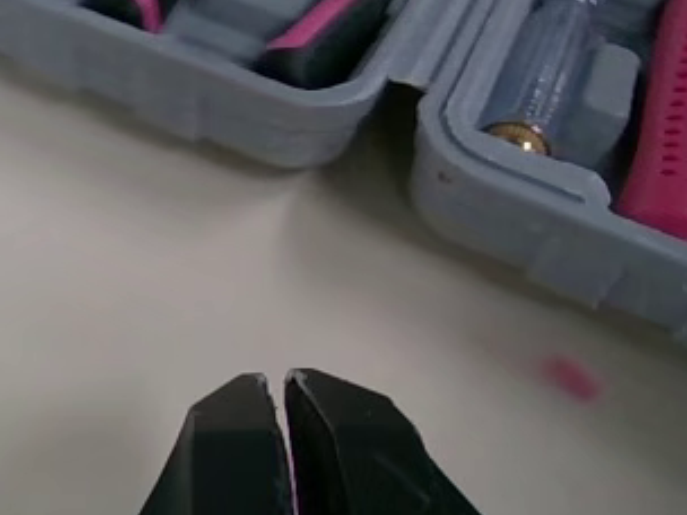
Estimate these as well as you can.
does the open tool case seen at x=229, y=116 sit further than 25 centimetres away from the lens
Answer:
No
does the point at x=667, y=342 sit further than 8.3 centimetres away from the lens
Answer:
Yes
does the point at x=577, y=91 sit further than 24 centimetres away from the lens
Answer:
No
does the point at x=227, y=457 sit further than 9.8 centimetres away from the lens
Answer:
No
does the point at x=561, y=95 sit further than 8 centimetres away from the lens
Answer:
Yes
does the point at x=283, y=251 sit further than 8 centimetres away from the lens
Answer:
Yes
